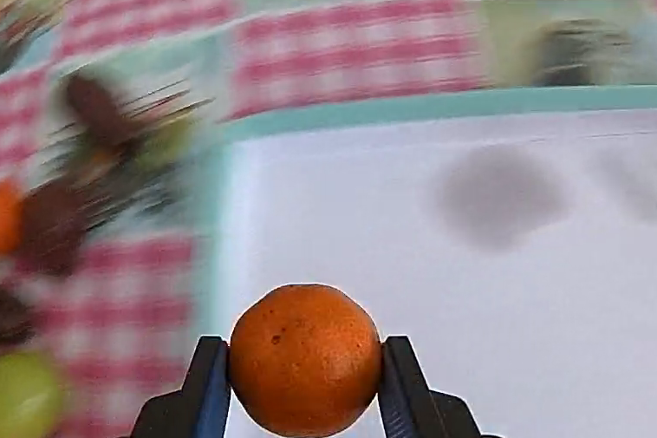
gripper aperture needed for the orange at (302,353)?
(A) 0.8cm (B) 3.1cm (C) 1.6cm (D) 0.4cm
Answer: B
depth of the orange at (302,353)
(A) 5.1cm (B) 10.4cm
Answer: B
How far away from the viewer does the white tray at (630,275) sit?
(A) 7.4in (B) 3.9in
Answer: A
